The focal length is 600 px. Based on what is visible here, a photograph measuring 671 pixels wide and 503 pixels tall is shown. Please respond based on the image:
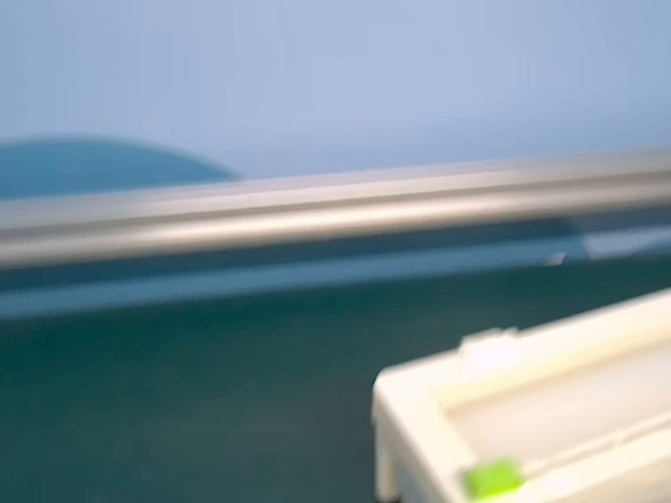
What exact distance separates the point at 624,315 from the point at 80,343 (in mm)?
334

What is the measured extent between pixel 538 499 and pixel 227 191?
270mm

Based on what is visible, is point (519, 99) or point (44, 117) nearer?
point (44, 117)

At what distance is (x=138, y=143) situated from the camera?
1.461 ft

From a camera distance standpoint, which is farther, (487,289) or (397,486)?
(487,289)

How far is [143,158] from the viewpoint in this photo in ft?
1.479

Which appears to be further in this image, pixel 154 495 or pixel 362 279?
pixel 362 279

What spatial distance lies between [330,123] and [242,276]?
125 millimetres

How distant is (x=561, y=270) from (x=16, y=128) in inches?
15.87

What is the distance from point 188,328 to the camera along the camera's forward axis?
413mm

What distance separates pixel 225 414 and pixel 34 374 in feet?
0.432

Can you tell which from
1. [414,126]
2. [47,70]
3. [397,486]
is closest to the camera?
[397,486]

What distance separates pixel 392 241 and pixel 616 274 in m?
0.173

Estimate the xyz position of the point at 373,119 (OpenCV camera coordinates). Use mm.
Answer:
(28, -87, 469)

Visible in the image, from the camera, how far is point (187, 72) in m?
0.432

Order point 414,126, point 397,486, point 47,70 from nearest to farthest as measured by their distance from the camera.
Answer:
1. point 397,486
2. point 47,70
3. point 414,126

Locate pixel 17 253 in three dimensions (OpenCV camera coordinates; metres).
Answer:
(-0.204, 0.004, 0.390)

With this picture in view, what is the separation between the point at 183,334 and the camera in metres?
0.408

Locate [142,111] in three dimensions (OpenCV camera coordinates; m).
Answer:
(-0.134, -0.086, 0.437)

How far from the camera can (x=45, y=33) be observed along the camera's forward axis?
0.403 meters

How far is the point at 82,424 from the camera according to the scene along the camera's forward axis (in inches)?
13.47

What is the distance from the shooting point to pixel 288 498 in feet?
0.980

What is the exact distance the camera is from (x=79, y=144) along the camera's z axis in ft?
1.434
